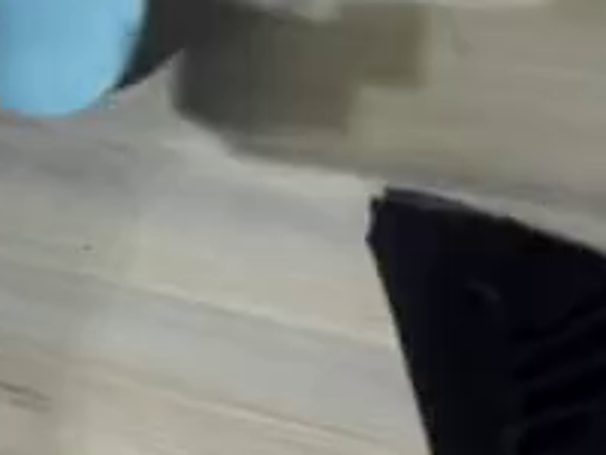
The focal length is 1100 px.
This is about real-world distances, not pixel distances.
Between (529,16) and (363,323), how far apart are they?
110mm

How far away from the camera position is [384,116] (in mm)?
338

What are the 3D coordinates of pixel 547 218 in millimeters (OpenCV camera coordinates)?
(70, -3, 340)

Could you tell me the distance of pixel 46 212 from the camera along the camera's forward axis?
0.373 m

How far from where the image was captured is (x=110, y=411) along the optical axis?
1.305 ft

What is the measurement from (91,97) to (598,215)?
0.495 feet

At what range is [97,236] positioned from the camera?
37.2 cm

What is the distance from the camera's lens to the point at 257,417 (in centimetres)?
38.5

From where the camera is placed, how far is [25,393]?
1.319 feet

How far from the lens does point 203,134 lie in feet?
1.151

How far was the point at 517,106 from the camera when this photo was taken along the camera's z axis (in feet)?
1.081

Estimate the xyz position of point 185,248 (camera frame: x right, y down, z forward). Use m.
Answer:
(-0.039, 0.007, 0.367)

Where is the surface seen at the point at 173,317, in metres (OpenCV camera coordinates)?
(-0.045, 0.031, 0.378)

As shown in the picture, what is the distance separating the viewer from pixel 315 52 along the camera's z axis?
335mm
